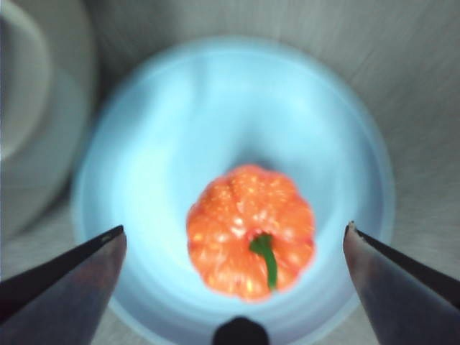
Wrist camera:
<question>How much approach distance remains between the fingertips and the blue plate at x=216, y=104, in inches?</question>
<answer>Close to 4.8 in.</answer>
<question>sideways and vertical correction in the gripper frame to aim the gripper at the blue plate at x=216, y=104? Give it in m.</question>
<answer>It's 0.013 m left and 0.033 m up.</answer>
